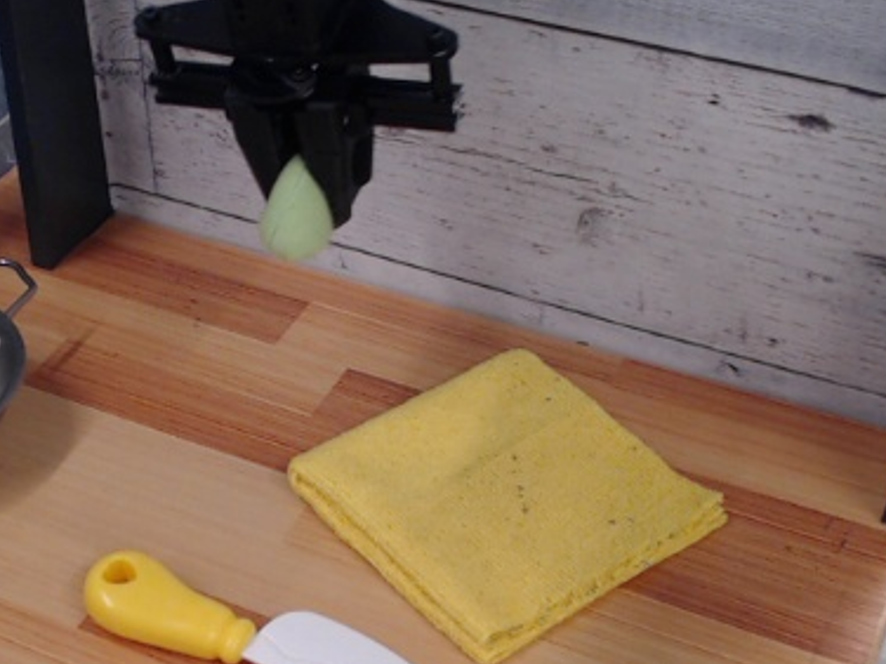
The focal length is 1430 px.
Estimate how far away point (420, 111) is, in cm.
42.5
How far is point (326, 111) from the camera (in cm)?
42.6
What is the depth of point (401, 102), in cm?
42.4
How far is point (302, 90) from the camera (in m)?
0.435
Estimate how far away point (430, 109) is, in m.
0.423
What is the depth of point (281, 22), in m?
0.407
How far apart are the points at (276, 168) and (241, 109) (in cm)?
2.4
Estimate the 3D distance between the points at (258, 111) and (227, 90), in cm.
1.1
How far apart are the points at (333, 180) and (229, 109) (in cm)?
3.9
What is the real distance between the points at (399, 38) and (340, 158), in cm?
4.2
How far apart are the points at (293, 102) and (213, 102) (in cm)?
2.9
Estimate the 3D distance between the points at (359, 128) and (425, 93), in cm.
2.3
